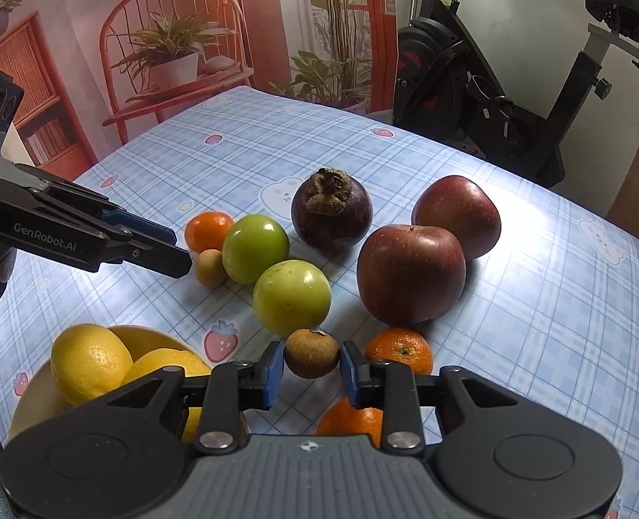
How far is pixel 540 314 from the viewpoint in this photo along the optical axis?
193 mm

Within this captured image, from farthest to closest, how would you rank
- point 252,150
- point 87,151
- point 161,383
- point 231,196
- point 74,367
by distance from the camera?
point 87,151 > point 252,150 > point 231,196 > point 74,367 > point 161,383

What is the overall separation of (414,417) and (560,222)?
30.1cm

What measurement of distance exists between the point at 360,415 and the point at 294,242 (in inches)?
6.06

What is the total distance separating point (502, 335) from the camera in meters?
0.187

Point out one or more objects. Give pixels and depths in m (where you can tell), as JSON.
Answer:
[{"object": "bowl", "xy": [29, 398]}, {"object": "longan", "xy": [311, 353], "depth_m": 0.129}]

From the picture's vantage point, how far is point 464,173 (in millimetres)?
313

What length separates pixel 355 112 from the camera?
102.9cm

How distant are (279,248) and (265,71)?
0.837 m

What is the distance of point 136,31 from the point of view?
574mm

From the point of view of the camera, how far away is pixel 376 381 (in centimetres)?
9.6

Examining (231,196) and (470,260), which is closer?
(470,260)

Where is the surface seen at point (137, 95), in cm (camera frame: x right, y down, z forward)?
(-50.2, -46.7, 70.6)

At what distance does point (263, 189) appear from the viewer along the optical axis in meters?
0.309

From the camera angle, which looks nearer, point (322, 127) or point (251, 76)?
point (322, 127)

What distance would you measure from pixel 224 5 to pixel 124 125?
1.455ft

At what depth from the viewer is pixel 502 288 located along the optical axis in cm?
21.1

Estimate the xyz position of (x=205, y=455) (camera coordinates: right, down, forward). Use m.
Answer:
(-0.022, 0.038, 0.051)
